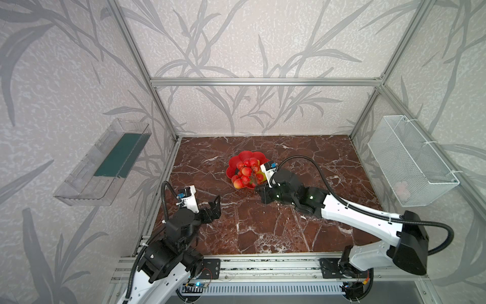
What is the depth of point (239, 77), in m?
0.966
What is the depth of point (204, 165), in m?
1.089
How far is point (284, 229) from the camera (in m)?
0.861
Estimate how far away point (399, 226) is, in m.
0.429
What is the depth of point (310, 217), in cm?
89.6
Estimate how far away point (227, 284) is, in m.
0.726
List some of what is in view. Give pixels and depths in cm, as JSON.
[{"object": "green circuit board", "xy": [198, 284], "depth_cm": 72.0}, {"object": "aluminium front rail", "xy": [244, 269], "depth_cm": 76.8}, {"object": "white wire mesh basket", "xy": [407, 171], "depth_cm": 81.3}]
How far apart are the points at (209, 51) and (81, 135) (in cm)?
60.6
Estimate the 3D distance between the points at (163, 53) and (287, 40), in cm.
57.7
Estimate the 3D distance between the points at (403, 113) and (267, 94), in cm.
64.5
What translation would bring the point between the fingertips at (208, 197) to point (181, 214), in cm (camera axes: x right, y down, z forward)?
-2.6, -0.3, -20.3
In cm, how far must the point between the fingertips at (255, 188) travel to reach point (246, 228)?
23.9
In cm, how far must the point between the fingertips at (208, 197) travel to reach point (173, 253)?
24.5
